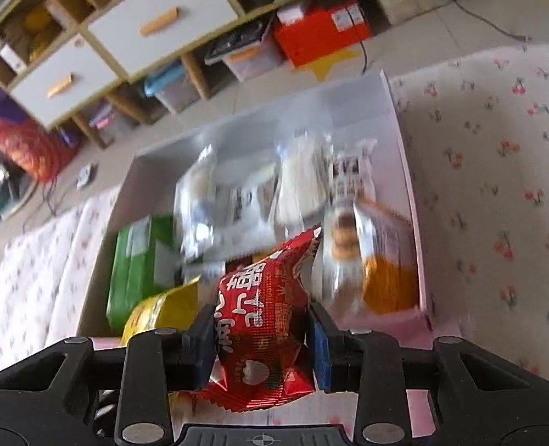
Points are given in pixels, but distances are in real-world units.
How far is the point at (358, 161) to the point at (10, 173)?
168.3 centimeters.
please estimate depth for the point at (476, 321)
20.5 centimeters.
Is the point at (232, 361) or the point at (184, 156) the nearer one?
The point at (232, 361).
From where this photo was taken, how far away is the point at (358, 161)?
27.3 centimeters.
